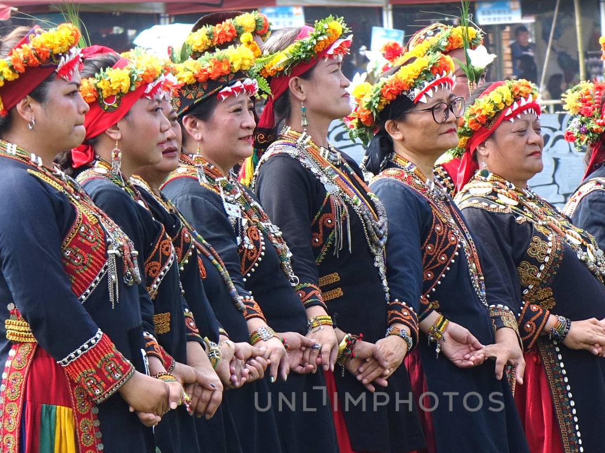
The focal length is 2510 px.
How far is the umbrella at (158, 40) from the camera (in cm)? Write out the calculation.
Opposite edges: (133, 40), (185, 40)
True size ≈ 23.8 cm
Size in the image = 185 - 133 = 52 px
Distance = focal length * true size / size in the image = 2510 * 23.8 / 52 = 1148.8 cm
